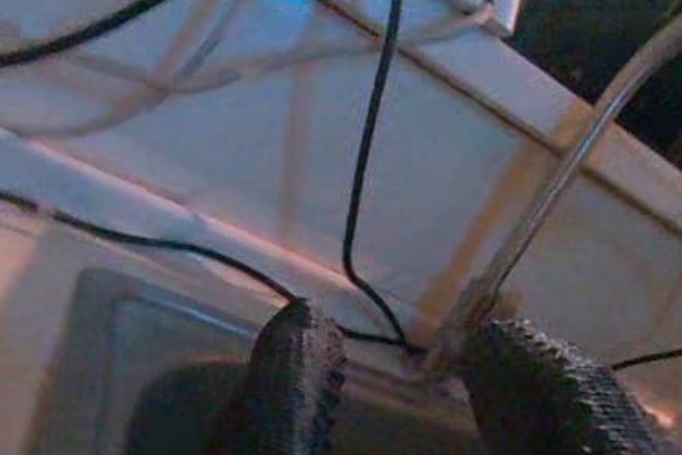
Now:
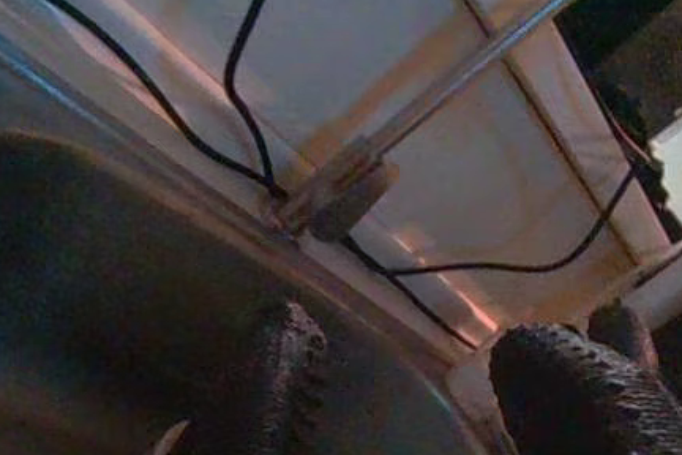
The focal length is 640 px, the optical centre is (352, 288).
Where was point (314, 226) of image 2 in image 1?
[458, 369]
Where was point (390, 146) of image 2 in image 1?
[502, 278]
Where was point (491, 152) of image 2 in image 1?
[601, 253]
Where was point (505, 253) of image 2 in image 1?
[652, 343]
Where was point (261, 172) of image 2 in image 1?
[394, 336]
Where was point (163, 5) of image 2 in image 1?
[278, 226]
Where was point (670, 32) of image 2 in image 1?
out of view
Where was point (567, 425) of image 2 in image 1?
on the gripper
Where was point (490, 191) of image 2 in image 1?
[613, 289]
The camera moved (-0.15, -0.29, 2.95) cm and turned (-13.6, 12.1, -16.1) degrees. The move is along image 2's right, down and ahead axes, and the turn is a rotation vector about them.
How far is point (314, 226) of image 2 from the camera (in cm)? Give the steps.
In image 1: (458, 369)
Lens distortion: small
With the camera's turn undone = (458, 369) rotated by (13.6, -12.1, 16.1) degrees = (318, 225)
Shift in x = 318 − 314 = 4 px, too small to triangulate
Estimated depth ≈ 42.4 cm
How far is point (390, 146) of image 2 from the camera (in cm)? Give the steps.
In image 1: (502, 278)
Lens distortion: small
With the camera's turn undone = (502, 278) rotated by (13.6, -12.1, 16.1) degrees = (386, 150)
Shift in x = 386 − 390 = -4 px, too small to triangulate
Estimated depth ≈ 42.2 cm
